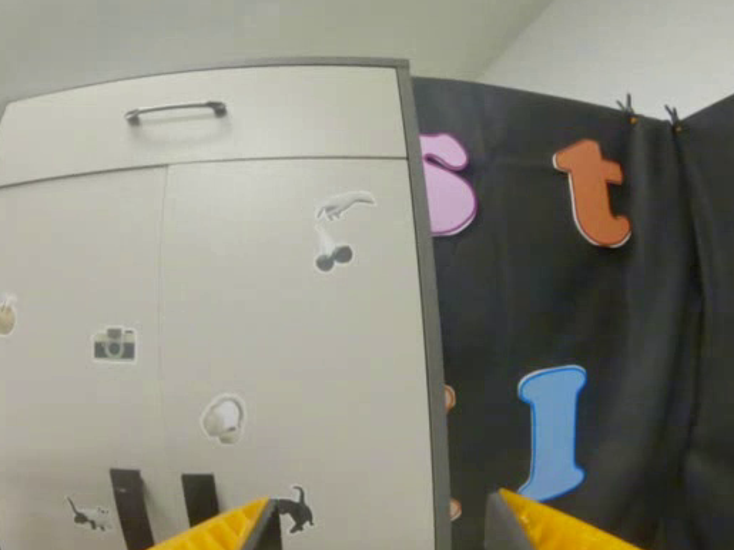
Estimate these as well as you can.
Tell me the distance between the camera and the grey shoe cabinet at (200, 386). Roughly 406 mm.
Quick one: depth of the point at (706, 244)? Roughly 903 mm.
Depth estimate for the point at (599, 291), please. Roughly 889 mm.
Give the 3D distance separating the point at (188, 547) and the grey shoe cabinet at (200, 386). Roughly 326 mm.
How much distance lies between the point at (719, 261) and the point at (706, 244), point to point? Roughly 63 mm.
The point at (719, 261) vs the point at (188, 547): how much deeper into the scene is the first? Roughly 762 mm.
